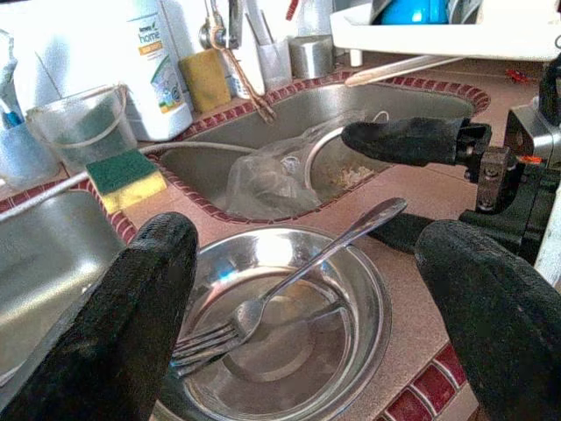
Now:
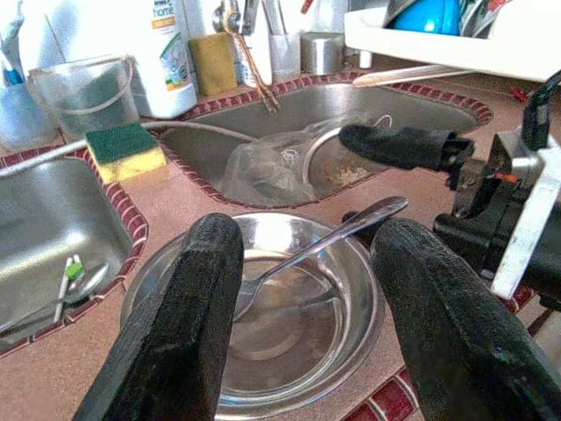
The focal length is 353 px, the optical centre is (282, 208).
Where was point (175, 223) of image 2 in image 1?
hidden
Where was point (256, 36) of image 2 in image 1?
[244, 48]
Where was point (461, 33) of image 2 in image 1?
[449, 21]
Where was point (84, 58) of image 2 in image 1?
[78, 92]
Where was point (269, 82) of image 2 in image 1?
[262, 92]
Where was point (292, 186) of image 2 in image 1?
[295, 193]
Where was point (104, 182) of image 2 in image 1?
[108, 212]
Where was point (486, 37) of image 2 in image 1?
[474, 21]
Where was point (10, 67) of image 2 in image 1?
[8, 110]
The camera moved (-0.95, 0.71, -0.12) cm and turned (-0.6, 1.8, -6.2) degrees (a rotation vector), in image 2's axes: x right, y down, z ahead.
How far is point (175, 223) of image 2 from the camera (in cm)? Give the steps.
In image 1: hidden, so can't triangulate
Depth by eye ≈ 30.0 cm
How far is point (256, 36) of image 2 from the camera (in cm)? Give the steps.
In image 1: (244, 48)
Lens distortion: small
Without the rotation = (244, 48) rotated by (0.6, -1.8, 6.2) degrees = (250, 39)
Shift in x = 250 − 256 = -6 px, too small to triangulate
Depth by eye ≈ 57.3 cm
